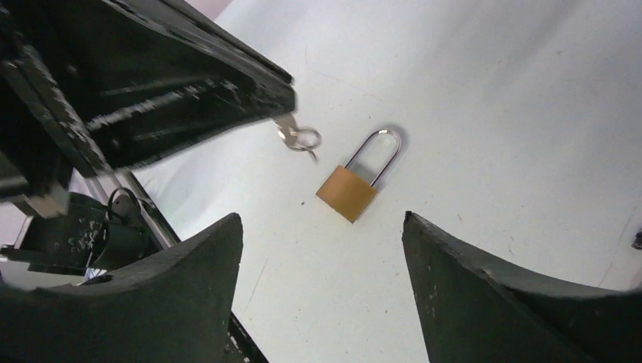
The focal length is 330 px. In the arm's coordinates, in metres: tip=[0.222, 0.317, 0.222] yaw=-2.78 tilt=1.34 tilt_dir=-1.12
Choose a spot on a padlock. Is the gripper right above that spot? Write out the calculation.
Padlock: at (346, 192)
Spot straight below the gripper: (401, 282)
Offset right in the picture ~ -0.048 m
Offset up in the picture ~ 0.096 m
Picture right, in the arm's axes = (cos(yaw), sin(yaw)) = (cos(-2.78), sin(-2.78)) = (-0.935, -0.354)
Picture up, in the arm's axes = (-sin(yaw), cos(yaw)) = (0.354, -0.935)
Move = offset right * picture right + offset up * picture up = -0.048 * (-0.935, -0.354) + 0.096 * (0.354, -0.935) = (0.079, -0.073) m
Goal = tip + move = (0.222, 0.317) + (0.079, -0.073) = (0.301, 0.244) m
Distance to move = sqrt(0.079**2 + (-0.073)**2) = 0.108 m
Lined up (within 0.02 m)? 0.108 >= 0.02, so no
